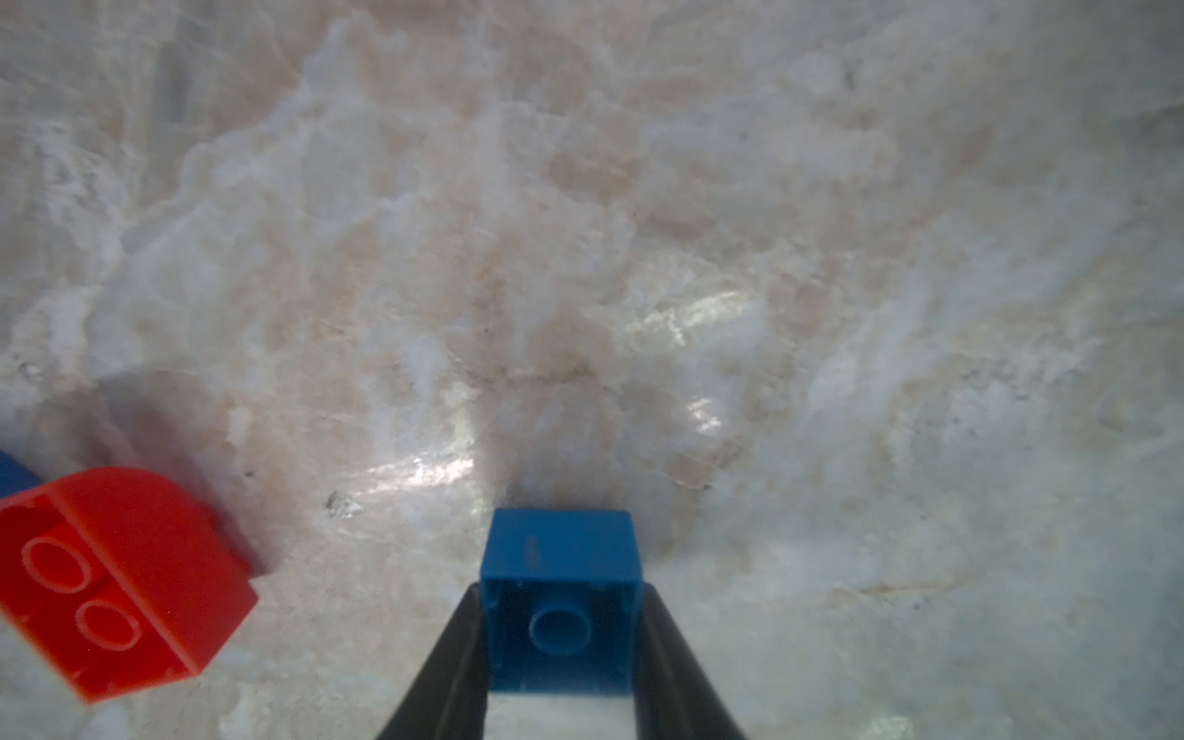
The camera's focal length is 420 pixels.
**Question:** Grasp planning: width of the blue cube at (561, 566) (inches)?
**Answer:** 1.2 inches

